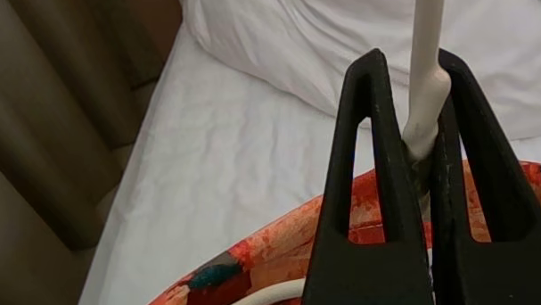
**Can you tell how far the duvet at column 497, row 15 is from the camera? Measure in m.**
Approximately 0.86m

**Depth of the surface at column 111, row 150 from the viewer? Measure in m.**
Approximately 1.95m

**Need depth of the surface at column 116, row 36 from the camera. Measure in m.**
Approximately 2.10m

